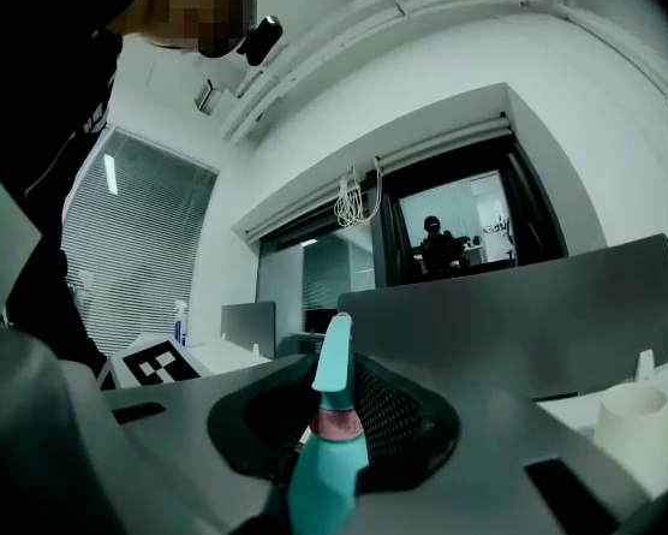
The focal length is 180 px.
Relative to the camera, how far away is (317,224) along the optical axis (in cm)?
153.3

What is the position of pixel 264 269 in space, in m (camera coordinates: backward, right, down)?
(-1.811, -0.714, 0.026)

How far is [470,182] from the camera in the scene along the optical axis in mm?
862

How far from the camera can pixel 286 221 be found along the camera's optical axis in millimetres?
1361

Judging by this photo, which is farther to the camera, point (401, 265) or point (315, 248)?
point (315, 248)

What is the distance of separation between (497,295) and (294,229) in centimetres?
167.2

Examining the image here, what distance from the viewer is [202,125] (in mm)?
1379

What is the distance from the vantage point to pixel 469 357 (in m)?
0.265

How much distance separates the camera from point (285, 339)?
1.473 meters

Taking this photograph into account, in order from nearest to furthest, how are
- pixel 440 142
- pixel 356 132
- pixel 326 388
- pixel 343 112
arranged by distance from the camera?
1. pixel 326 388
2. pixel 440 142
3. pixel 356 132
4. pixel 343 112

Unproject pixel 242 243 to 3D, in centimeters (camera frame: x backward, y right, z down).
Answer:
(-171.1, -92.6, -24.0)

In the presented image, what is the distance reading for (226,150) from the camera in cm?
160.3

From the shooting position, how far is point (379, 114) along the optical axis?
728 millimetres

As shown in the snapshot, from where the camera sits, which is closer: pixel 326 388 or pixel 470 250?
pixel 326 388

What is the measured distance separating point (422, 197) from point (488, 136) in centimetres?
52.3

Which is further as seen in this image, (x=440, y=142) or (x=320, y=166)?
(x=320, y=166)

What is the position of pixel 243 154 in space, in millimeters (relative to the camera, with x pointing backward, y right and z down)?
(-1756, -1042, -1287)

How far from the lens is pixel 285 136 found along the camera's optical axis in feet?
4.458

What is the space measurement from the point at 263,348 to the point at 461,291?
0.764m

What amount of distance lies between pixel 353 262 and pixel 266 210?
32.09 inches

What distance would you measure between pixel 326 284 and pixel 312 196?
647 millimetres

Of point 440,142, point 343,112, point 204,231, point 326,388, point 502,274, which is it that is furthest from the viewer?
point 204,231

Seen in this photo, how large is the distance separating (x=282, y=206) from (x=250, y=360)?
3.536ft
